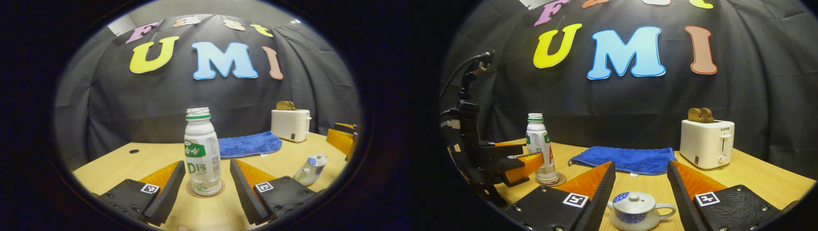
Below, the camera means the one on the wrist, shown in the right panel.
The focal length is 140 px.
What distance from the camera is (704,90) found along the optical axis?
490 millimetres

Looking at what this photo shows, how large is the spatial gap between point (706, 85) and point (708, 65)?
0.119m

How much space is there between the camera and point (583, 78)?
24.36 inches

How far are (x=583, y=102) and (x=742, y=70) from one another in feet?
2.651

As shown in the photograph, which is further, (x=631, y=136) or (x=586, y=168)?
(x=631, y=136)

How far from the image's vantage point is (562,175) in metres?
0.347

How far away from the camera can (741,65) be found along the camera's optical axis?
38.9 cm

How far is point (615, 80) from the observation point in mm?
582

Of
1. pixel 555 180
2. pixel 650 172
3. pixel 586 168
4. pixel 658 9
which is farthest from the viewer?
pixel 658 9

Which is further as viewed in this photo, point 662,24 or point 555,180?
point 662,24

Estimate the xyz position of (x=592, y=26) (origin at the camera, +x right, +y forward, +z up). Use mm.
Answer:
(-153, 606, 568)

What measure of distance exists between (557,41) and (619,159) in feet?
2.568

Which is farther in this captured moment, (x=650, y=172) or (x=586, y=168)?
(x=586, y=168)

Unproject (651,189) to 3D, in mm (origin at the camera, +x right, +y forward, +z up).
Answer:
(79, 269, -203)

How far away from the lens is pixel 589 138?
2.067 ft

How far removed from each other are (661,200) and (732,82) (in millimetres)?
656

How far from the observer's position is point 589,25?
0.610m

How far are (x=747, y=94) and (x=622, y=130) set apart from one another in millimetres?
622

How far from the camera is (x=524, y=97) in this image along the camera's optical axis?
0.728m

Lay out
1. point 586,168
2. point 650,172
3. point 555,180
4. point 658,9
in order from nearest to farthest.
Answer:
point 555,180 → point 650,172 → point 586,168 → point 658,9

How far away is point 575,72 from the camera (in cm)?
62.8

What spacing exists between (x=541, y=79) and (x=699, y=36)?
91.4 cm

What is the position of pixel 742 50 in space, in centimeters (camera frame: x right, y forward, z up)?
(63.8, 36.2, 37.6)
